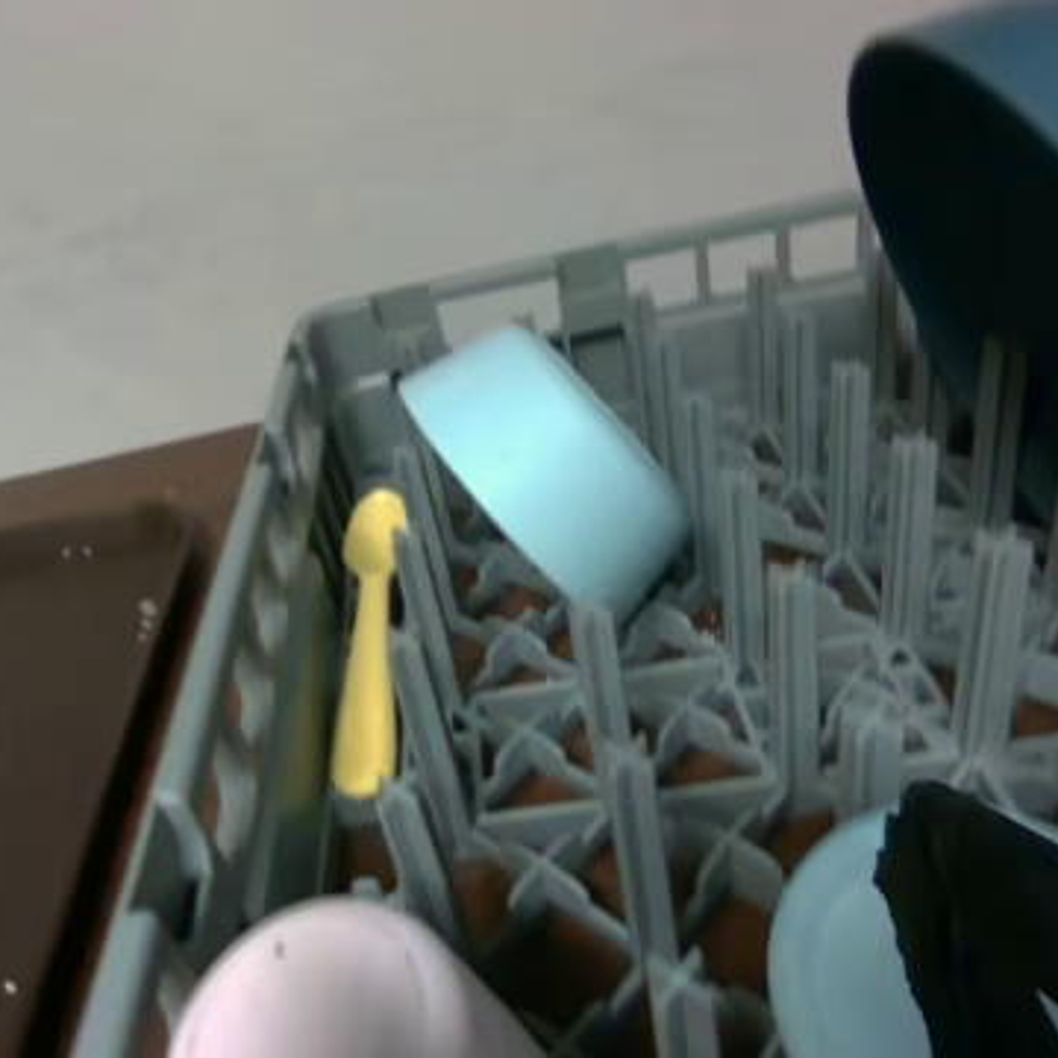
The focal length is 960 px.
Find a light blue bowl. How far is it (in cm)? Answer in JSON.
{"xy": [539, 456], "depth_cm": 30.7}
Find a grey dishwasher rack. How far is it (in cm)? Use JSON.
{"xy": [236, 721], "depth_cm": 26.8}
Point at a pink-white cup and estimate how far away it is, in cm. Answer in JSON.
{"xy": [345, 994], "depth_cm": 16.7}
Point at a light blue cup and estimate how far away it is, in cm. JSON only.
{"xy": [847, 941], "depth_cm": 15.4}
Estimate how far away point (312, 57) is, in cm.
51.3
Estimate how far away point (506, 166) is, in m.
0.543
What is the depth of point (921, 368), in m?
0.435
